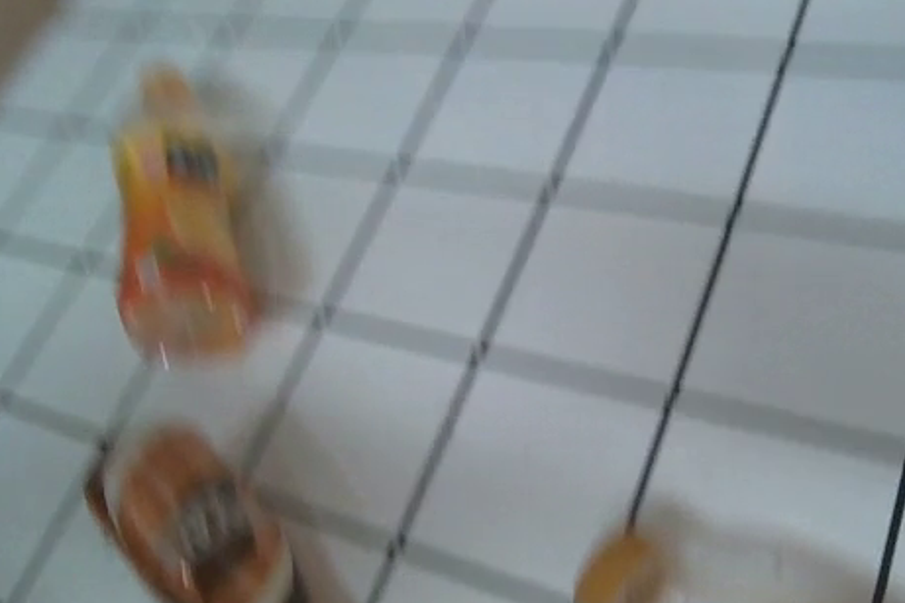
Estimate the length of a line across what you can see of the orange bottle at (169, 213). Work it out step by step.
True span: about 5.8 cm
Opposite edges: (124, 221), (233, 204)
Apparent span = sqrt((233 - 124)^2 + (221 - 204)^2) = 110 px
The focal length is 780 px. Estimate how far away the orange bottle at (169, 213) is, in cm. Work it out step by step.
Distance = focal length * true span / apparent span = 780 * 5.8 / 110 = 41.1 cm
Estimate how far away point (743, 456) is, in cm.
32.4
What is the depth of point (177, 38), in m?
0.573
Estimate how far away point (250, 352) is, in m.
0.426
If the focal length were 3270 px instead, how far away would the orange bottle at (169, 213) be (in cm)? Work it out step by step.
Distance = focal length * true span / apparent span = 3270 * 5.8 / 110 = 172.4 cm
